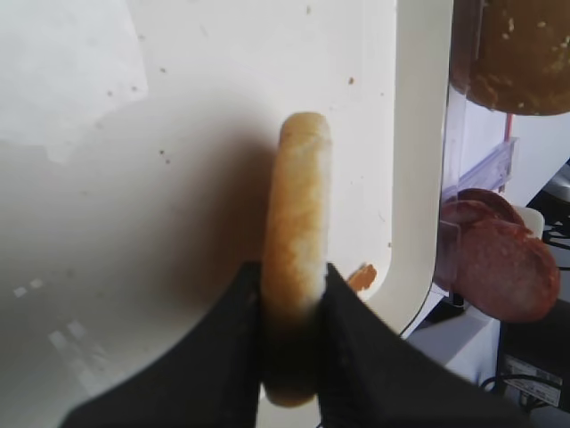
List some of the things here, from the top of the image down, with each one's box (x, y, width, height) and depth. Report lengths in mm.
1. white tray: [0, 0, 451, 428], 127 mm
2. clear plastic container: [434, 1, 82, 289], 365 mm
3. sliced sausage: [458, 188, 67, 38], 266 mm
4. sliced sausage: [440, 201, 59, 24], 264 mm
5. sliced sausage: [452, 219, 108, 103], 245 mm

